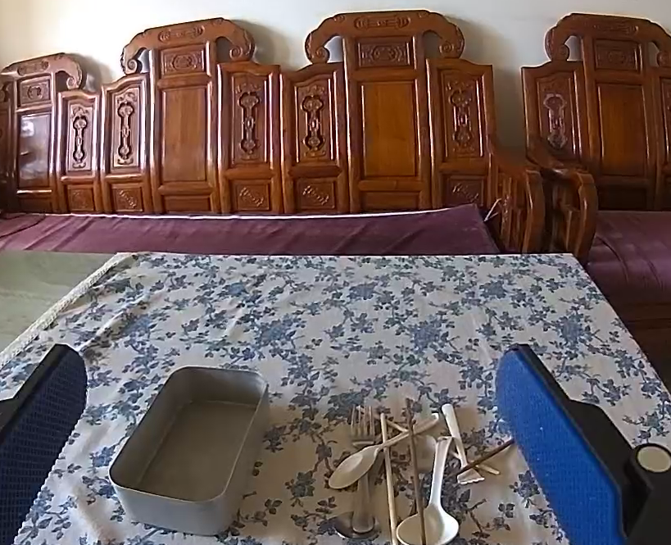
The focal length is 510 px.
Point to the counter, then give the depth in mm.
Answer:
(377, 315), 801 mm

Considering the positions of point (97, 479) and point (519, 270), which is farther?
point (519, 270)

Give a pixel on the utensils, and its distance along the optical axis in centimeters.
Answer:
[417,475], 49.2 centimeters

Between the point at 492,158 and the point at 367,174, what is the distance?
405 millimetres

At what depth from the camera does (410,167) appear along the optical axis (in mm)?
1574

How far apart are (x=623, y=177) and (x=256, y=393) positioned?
144.1 centimetres

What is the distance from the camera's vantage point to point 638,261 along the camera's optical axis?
1069mm

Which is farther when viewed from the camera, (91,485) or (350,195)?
(350,195)

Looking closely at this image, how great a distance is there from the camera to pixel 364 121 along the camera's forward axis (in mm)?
1566

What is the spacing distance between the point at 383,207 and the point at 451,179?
23.7cm

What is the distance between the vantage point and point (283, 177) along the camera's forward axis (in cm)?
163.7

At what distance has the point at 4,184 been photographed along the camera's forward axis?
1799mm

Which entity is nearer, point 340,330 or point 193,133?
point 340,330

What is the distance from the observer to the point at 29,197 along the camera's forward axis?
1.79 m

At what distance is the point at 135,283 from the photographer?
92.1 cm

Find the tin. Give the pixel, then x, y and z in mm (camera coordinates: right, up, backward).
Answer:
(190, 454), at (-157, -208, -526)

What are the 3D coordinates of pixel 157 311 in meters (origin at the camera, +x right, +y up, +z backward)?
(-0.303, -0.072, -0.830)

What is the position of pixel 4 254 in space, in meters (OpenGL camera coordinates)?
(-0.835, 0.024, -1.084)

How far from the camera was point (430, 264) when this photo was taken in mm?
962

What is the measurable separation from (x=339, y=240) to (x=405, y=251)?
0.19 meters
